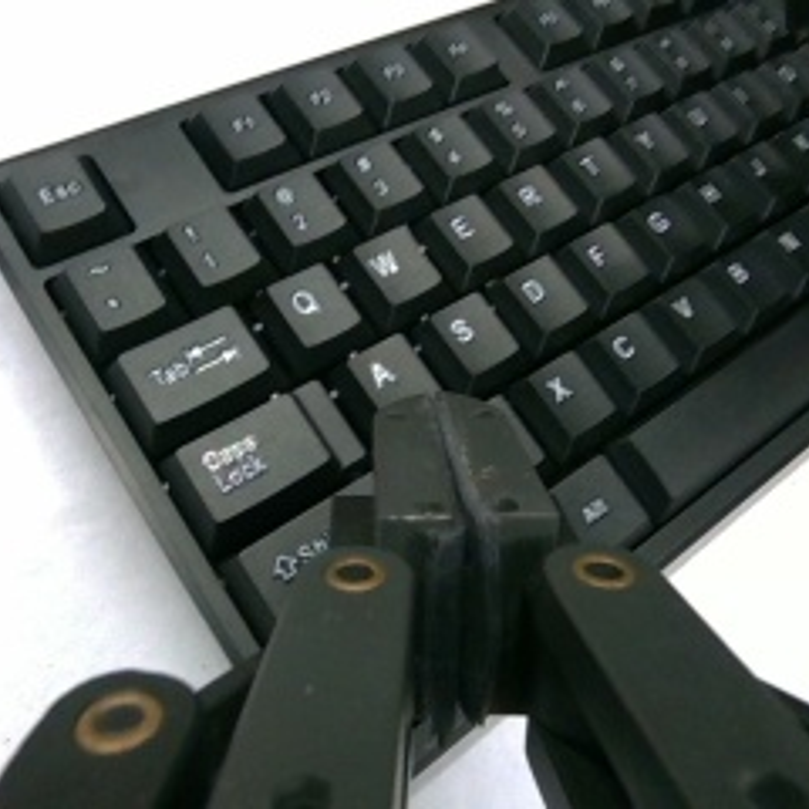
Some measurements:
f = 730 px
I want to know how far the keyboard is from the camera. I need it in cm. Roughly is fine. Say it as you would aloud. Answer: Fifteen centimetres.
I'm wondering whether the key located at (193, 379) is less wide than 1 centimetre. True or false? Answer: False.
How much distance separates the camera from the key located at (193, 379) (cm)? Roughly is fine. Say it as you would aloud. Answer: Twelve centimetres.
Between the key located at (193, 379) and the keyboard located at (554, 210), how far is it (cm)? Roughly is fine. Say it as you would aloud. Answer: Eight centimetres.
